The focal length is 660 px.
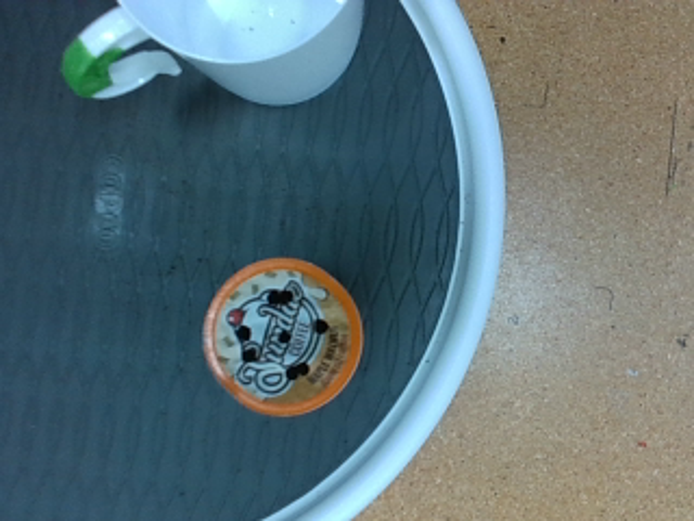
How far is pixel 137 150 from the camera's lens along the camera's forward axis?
25.8 cm

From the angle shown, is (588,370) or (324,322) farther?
(588,370)

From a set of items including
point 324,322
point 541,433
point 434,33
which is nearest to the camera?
point 324,322

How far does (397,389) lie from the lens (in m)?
0.256

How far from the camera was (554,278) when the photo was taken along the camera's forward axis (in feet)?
1.413

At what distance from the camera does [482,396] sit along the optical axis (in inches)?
16.92

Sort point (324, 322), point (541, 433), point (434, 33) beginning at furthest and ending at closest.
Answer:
point (541, 433) > point (434, 33) > point (324, 322)

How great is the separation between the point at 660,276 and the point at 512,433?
138 mm

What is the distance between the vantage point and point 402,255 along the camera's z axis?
257 mm

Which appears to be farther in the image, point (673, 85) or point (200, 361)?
point (673, 85)

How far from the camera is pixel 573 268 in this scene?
43.1cm

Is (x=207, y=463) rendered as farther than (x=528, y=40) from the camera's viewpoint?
No

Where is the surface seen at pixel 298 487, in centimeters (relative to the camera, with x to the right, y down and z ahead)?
(-2.3, 8.7, 25.6)

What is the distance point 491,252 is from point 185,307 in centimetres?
11.9

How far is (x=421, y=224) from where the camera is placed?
10.11 inches

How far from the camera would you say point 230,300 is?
0.214 m

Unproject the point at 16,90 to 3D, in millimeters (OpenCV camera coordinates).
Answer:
(-132, -66, 258)

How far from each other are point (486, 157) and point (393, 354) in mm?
83

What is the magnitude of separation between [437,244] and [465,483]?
232mm

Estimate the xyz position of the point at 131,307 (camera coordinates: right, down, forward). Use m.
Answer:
(-0.088, 0.018, 0.258)

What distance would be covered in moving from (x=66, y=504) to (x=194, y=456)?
0.172 feet

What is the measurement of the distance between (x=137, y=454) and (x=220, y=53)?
155 mm

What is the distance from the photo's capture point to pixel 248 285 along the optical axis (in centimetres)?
21.4
